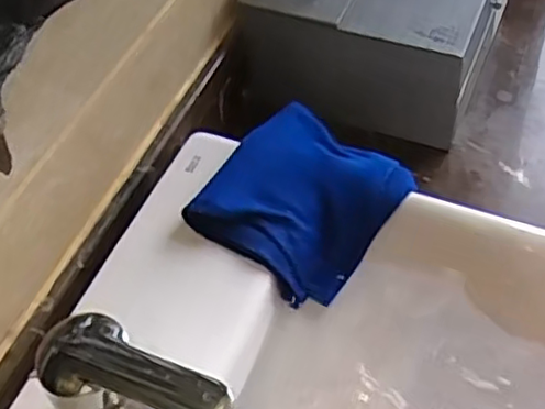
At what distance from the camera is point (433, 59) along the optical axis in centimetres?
63.9

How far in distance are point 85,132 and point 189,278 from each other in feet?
0.458

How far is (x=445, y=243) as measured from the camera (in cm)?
52.7

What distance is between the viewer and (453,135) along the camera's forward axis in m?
0.712

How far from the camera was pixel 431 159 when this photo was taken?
2.372 ft

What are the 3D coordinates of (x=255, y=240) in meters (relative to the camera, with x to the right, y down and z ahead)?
(-0.012, 0.026, 0.523)

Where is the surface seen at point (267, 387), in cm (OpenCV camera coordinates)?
(-0.3, 13.3, 53.3)

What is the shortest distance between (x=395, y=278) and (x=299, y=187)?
0.100m

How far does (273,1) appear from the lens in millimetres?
674

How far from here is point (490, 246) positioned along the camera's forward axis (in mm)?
519

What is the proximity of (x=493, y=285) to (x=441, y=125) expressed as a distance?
24.0 centimetres

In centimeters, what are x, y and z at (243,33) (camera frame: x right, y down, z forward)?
(-3.0, -17.5, 72.0)

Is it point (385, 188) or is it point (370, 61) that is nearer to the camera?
point (385, 188)

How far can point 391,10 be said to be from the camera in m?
0.663

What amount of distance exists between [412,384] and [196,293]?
171 mm

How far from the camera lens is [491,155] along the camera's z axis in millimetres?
717

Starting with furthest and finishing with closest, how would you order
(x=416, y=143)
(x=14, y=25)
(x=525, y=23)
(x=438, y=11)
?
(x=525, y=23) > (x=416, y=143) > (x=438, y=11) > (x=14, y=25)

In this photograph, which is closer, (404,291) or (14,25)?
(14,25)

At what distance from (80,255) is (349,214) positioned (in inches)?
8.57

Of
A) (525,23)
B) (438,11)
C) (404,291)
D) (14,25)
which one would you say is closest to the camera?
(14,25)

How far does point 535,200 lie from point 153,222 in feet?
1.223

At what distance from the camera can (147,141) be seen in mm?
633
